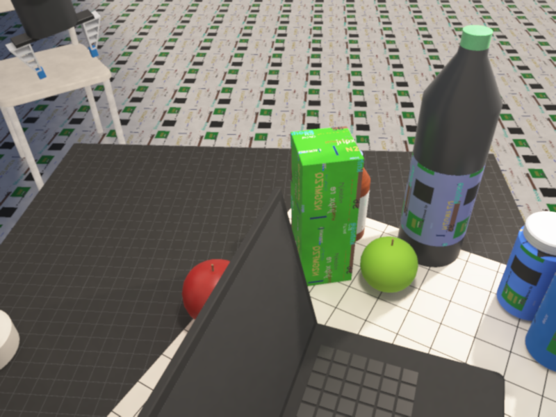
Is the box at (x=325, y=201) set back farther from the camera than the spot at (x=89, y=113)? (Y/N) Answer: N
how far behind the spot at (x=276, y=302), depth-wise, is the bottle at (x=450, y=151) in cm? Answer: 7.8 cm
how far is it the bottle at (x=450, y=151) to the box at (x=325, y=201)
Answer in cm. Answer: 15.4 cm
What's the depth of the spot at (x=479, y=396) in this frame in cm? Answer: 53.3 cm
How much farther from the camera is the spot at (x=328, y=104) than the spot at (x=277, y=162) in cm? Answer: 187.0 cm
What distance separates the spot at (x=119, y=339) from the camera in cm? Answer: 61.3 cm
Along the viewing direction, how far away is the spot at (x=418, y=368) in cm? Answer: 56.0 cm
